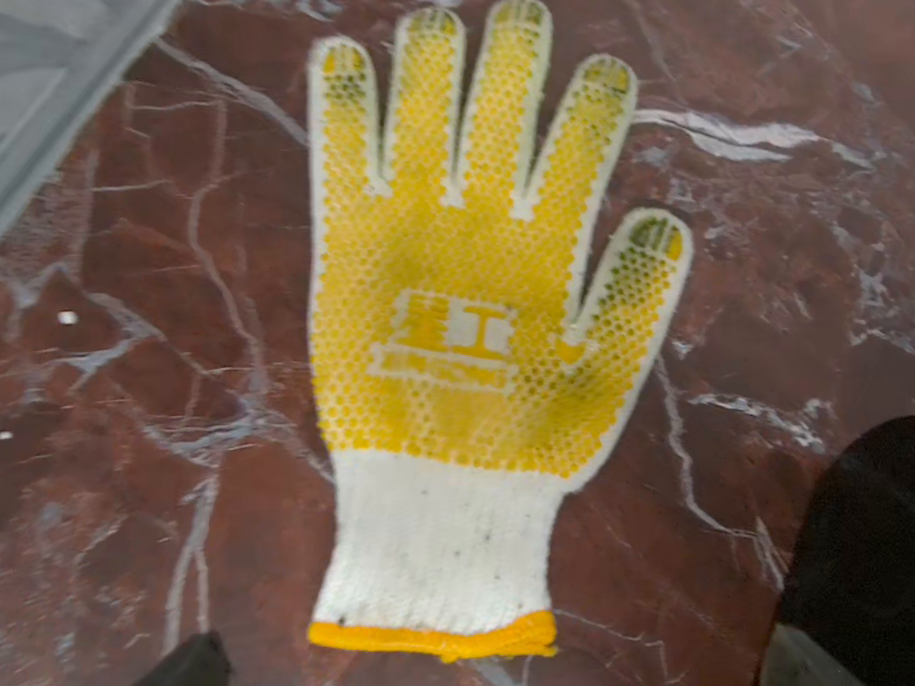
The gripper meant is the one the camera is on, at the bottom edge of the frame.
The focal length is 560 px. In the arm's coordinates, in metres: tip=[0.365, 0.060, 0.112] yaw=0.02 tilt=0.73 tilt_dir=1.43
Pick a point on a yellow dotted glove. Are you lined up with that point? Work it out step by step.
Yellow dotted glove: at (475, 369)
Going straight down, the gripper lands at: (452, 583)
Offset right in the picture ≈ 0.007 m
Offset up in the picture ≈ 0.067 m
Picture right, in the arm's axes = (cos(yaw), sin(yaw)) = (cos(0.02), sin(0.02)) = (1.000, 0.020)
Picture up, in the arm's axes = (-sin(yaw), cos(yaw)) = (-0.020, 1.000)
Move = offset right * picture right + offset up * picture up = 0.007 * (1.000, 0.020) + 0.067 * (-0.020, 1.000) = (0.006, 0.067) m
Target = tip + move = (0.365, 0.060) + (0.006, 0.067) = (0.371, 0.127) m
Distance to move = sqrt(0.006^2 + 0.067^2) = 0.067 m
Lined up (within 0.02 m)? 0.067 >= 0.02, so no
